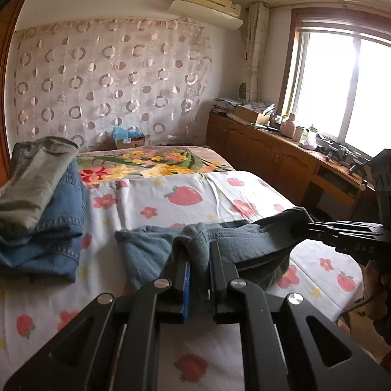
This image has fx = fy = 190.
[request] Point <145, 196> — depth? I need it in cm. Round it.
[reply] 39 centimeters.
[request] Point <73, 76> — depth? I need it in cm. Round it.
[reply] 123 centimeters.
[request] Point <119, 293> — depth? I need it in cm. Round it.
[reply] 19 centimeters.
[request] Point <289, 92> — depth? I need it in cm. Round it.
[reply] 160 centimeters.
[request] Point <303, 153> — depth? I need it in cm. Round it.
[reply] 121 centimeters.
